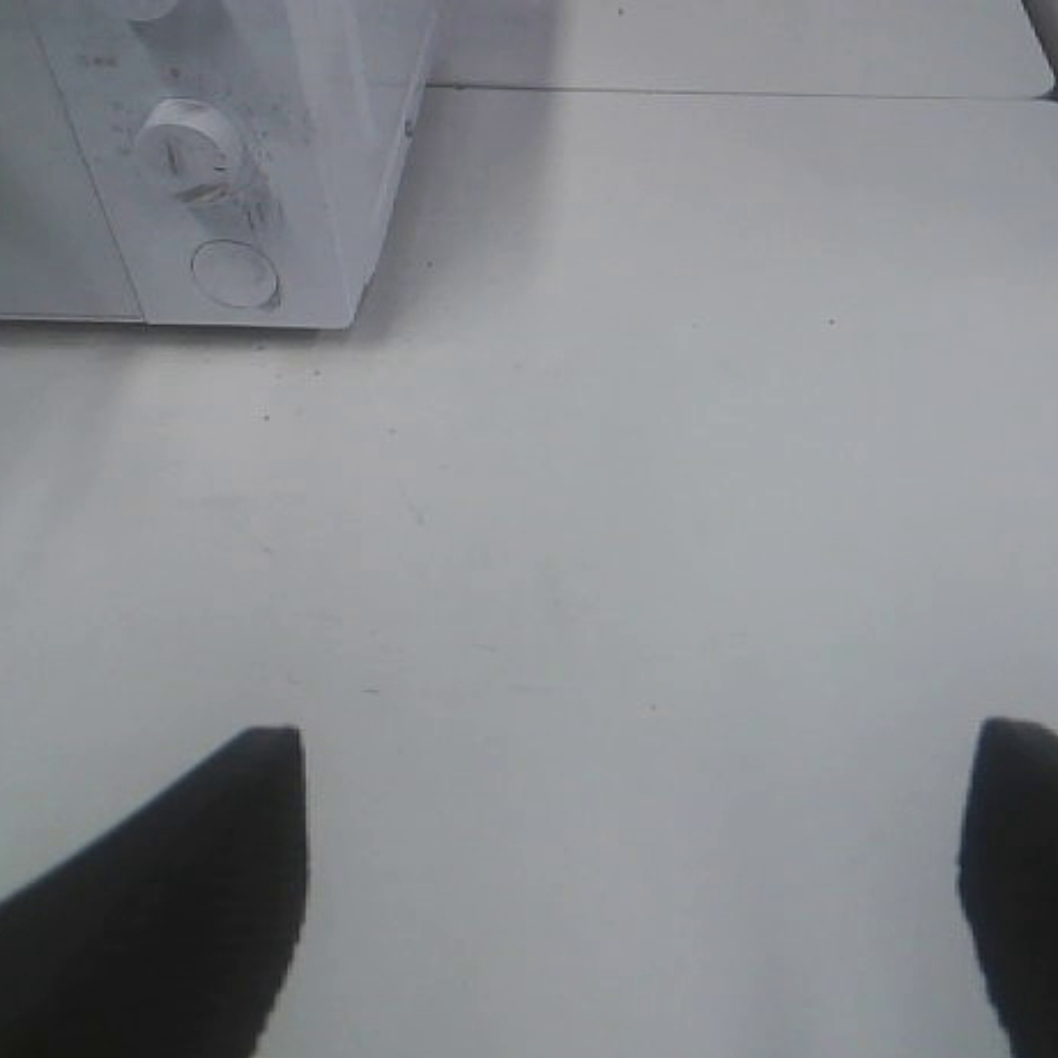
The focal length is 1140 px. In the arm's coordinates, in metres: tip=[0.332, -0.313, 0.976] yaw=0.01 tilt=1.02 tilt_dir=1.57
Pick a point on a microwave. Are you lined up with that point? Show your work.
Microwave: pixel (164, 162)
Spot straight below the gripper: below the image
Offset right in the image ≈ -0.168 m
Offset up in the image ≈ 0.321 m
Image right, in the arm's axes = (cos(yaw), sin(yaw)) = (cos(0.01), sin(0.01)) = (1.000, 0.010)
Image up, in the arm's axes = (-sin(yaw), cos(yaw)) = (-0.010, 1.000)
Move = offset right · image right + offset up · image up = -0.168 · (1.000, 0.010) + 0.321 · (-0.010, 1.000) = (-0.171, 0.319) m
New position = tip + move = (0.332, -0.313) + (-0.171, 0.319) = (0.161, 0.006) m
Distance to move = √((-0.171)² + 0.319²) = 0.362 m
Lined up (within 0.02 m)? 0.362 ≥ 0.02, so no
